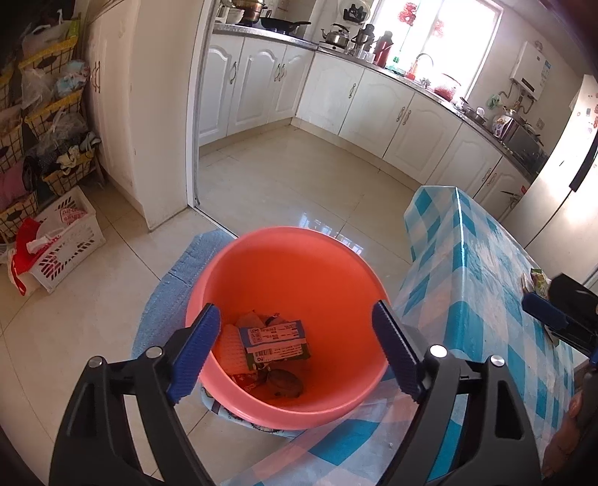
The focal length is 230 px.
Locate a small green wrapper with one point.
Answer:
[538,280]

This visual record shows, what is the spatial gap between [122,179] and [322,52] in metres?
1.640

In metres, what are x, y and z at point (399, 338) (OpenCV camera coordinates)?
(0.040, 0.037, 0.078)

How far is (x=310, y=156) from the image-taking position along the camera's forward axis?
1523mm

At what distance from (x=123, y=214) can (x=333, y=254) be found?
3.166 ft

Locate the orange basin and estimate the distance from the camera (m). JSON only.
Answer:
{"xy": [288, 269], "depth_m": 0.304}

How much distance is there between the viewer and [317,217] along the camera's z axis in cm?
111.9

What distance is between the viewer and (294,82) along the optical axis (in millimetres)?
1426

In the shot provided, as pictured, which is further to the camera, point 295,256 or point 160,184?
point 160,184

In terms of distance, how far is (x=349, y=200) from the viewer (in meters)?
1.292

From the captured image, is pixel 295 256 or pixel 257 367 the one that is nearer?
pixel 295 256

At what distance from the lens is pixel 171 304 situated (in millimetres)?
206

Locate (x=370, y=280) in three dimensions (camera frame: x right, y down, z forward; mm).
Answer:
(92, 44, 269)

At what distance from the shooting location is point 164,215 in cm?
82.5

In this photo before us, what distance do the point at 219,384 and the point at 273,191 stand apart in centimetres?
108.3

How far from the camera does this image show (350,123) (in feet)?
5.239

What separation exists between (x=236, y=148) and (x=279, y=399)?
1.404 metres

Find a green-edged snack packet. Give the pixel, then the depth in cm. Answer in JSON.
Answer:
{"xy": [275, 340], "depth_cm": 36.6}

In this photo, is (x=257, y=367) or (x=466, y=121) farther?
(x=466, y=121)

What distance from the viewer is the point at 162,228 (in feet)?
2.685
